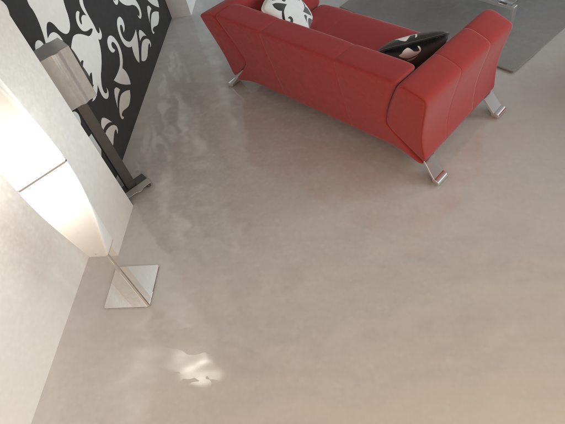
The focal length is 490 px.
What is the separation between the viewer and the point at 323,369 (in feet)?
7.87

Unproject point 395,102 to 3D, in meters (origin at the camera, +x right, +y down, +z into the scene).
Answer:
(0.61, -0.59, 2.63)

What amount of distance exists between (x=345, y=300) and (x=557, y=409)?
106 cm

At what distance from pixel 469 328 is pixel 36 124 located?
214cm

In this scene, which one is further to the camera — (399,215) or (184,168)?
(184,168)

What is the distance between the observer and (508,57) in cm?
358

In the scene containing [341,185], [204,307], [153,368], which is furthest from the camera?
[341,185]

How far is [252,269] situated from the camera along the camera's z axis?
283cm

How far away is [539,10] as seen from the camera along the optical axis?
12.7ft

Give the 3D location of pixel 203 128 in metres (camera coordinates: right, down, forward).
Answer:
(-0.59, -0.63, 3.69)

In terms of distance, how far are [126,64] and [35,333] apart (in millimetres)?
2164

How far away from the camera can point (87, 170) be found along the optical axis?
2789 millimetres

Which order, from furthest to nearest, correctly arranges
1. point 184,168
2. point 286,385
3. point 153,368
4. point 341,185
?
point 184,168 > point 341,185 > point 153,368 > point 286,385

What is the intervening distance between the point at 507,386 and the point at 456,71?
1.57 meters

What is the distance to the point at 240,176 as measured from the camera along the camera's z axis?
331 centimetres

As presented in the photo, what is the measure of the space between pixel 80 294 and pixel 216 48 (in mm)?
2491

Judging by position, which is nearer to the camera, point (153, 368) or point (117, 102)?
point (153, 368)

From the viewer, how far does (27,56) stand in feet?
7.70

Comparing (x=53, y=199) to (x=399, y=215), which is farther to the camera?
(x=399, y=215)

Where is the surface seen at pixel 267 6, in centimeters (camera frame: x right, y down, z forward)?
(-10, -137, 327)

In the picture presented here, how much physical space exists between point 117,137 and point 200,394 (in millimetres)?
2008

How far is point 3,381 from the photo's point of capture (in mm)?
2315

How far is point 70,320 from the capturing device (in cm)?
283
